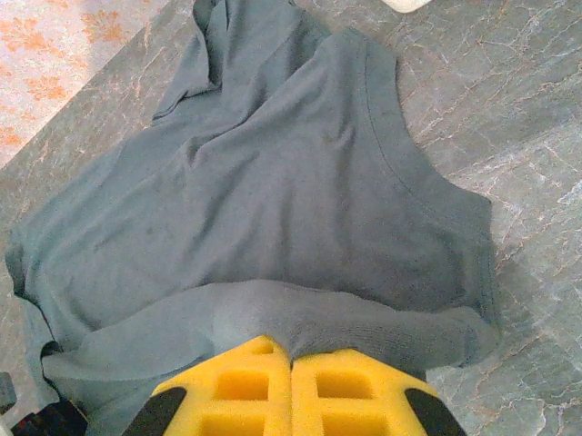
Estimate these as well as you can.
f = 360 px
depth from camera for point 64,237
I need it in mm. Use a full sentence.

The camera is separated from point 64,237 by 523 mm.

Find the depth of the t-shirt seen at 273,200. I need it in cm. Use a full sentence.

The range from the camera to the t-shirt seen at 273,200 is 34.4 cm.

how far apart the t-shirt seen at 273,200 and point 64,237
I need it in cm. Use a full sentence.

A string stretched from the t-shirt seen at 273,200 to point 64,237 would measure 37.1 cm.

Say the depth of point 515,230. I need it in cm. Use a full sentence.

Relative to the camera, point 515,230 sits at a depth of 24.2 cm.

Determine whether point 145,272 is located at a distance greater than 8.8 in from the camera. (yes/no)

yes

